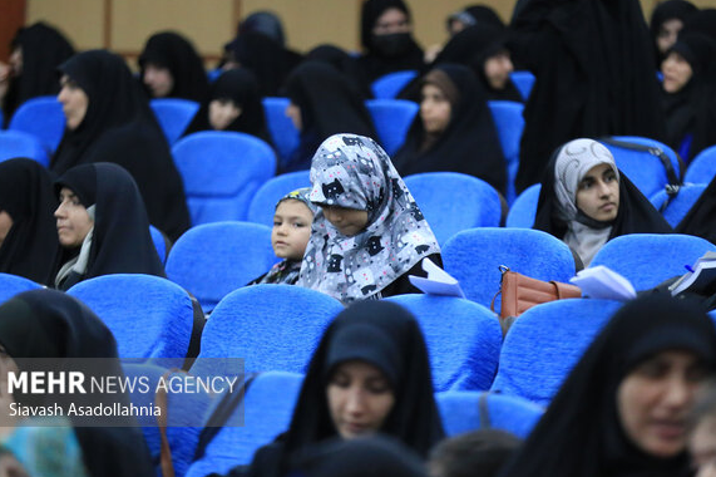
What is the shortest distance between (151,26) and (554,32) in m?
8.26

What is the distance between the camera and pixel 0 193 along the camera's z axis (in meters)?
10.2

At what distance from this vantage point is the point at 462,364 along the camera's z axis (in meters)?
6.62

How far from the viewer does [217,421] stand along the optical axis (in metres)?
5.94

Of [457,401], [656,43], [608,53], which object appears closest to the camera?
[457,401]

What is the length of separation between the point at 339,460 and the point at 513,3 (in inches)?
616

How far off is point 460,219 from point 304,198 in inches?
41.9

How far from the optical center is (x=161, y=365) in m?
7.27

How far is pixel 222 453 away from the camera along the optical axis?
5851 mm

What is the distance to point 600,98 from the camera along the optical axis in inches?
453

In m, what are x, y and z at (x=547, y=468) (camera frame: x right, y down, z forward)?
(0.32, 0.39, 4.46)

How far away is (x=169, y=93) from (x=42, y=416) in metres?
10.7

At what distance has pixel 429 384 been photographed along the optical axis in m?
4.97

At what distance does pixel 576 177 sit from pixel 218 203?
12.3 ft

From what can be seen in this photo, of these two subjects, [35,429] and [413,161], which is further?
[413,161]

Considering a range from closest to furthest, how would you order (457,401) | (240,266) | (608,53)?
(457,401) → (240,266) → (608,53)

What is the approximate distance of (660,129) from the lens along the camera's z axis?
11478 millimetres

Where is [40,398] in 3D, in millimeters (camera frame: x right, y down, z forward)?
(-690, 348, 5698)

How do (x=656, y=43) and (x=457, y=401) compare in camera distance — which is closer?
(x=457, y=401)

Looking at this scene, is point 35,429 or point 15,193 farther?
point 15,193

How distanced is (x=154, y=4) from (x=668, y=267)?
12.3m

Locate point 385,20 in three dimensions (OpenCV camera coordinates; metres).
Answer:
(0.18, -1.43, 17.17)

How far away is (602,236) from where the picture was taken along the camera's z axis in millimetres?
8673
